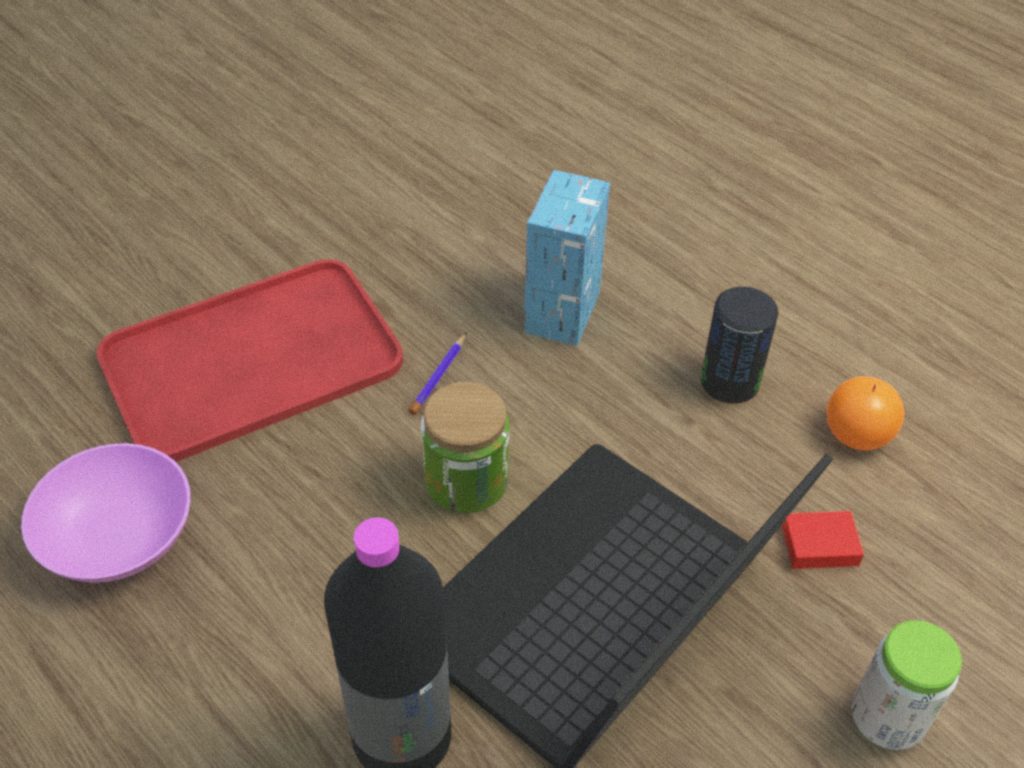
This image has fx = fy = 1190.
Q: How far from the spot at <151, 435> is the tray at pixel <247, 358>?
A) 0.22 meters
B) 0.14 meters
C) 0.09 meters
A: B)
Q: Determine the distance from the pencil at pixel <436, 376> to the laptop at pixel <589, 600>.
A) 0.70 meters
B) 0.32 meters
A: B)
Q: Where along the depth axis is the laptop at pixel <589, 600>, counting from the camera?
A) 1.13 meters
B) 0.60 meters
C) 2.11 meters
A: A)
Q: Quick one: the tray at pixel <247, 358> or the spot at <507, 657>, which is farther out from the camera?
A) the spot at <507, 657>
B) the tray at pixel <247, 358>
A: B)
Q: What's the distance to the spot at <415, 514> from the camera position?
A) 1.21 meters
B) 0.55 meters
A: A)
Q: Please tell me the depth of the box at pixel <822, 540> as seen from the camera.
A) 1.17 meters
B) 0.73 meters
C) 1.88 meters
A: A)
